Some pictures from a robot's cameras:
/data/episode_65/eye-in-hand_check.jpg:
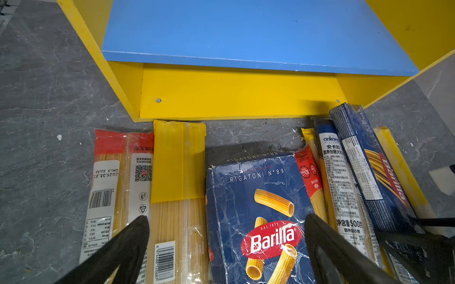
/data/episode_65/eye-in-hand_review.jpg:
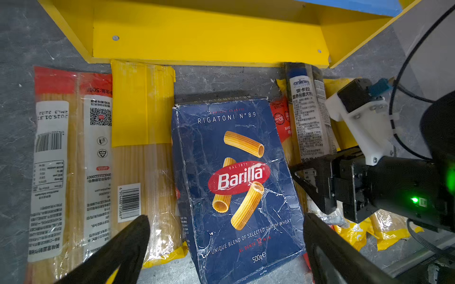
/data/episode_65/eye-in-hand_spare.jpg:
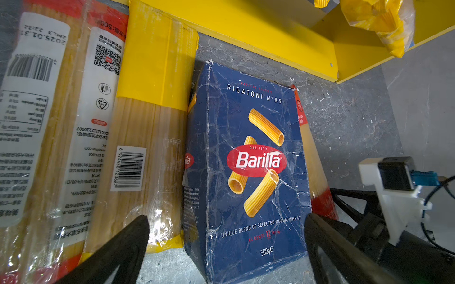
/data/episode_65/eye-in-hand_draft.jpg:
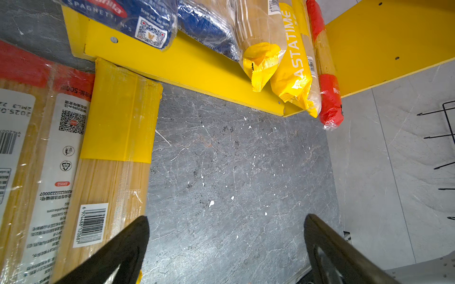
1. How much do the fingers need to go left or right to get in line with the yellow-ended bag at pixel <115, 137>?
About 142 mm left, I think.
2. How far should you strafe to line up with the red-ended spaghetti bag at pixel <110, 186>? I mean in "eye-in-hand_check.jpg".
That's 155 mm left.
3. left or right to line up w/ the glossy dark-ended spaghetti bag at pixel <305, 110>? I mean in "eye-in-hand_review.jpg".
My answer: right.
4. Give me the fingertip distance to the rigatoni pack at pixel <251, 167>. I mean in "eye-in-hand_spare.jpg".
It measures 90 mm.
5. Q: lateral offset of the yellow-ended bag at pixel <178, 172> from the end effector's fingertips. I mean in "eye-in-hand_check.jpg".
72 mm left, more or less.
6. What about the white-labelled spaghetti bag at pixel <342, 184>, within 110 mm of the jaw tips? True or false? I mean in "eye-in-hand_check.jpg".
False
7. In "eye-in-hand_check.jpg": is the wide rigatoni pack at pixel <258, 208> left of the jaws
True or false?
False
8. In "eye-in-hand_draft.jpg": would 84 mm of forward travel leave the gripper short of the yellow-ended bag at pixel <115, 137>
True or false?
True
